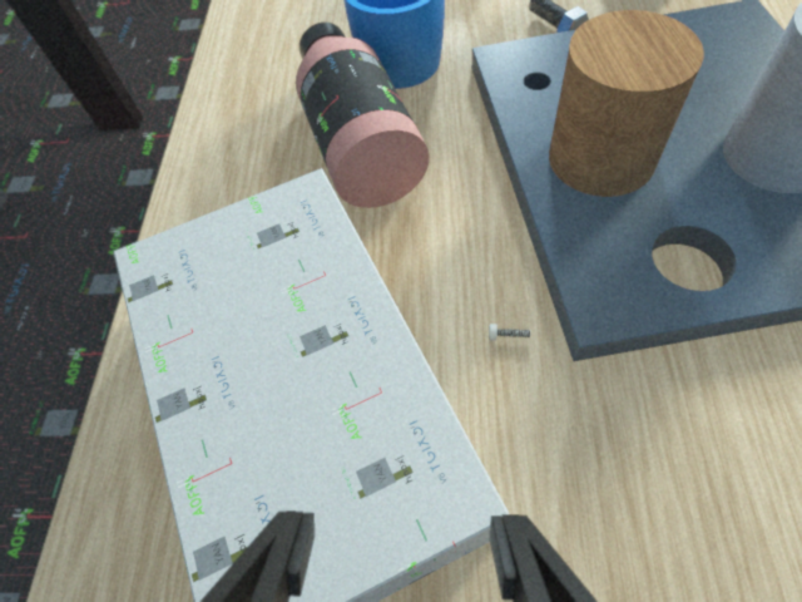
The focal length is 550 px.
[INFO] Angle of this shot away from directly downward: 31 deg
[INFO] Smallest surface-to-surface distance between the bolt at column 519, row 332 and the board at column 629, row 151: 1.5 centimeters
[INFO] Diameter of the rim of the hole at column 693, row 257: 3.6 centimeters
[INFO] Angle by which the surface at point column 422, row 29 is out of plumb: 2 deg
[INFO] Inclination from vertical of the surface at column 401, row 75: 8 deg
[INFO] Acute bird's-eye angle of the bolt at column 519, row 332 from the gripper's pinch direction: 4 deg
